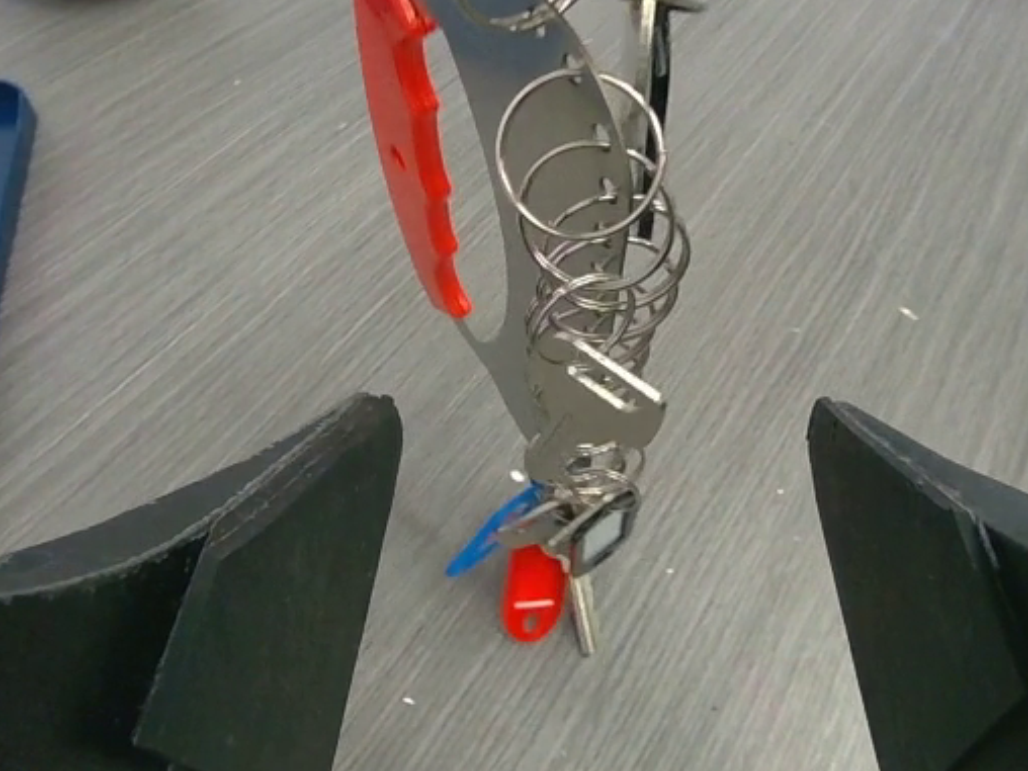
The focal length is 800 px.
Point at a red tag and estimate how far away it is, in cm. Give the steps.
Pixel: (537, 575)
Endpoints: (507, 590), (565, 598)
Apparent size = √((565 − 507)² + (598 − 590)²) = 59 px
Real size ≈ 1.8 cm
Depth = focal length × real size / apparent size = 800 × 1.8 / 59 = 24.4 cm
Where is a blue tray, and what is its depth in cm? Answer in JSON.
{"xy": [3, 110], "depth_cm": 36.3}
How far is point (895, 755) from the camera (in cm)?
10.5
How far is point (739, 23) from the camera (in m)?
0.471
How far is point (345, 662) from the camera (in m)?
0.117
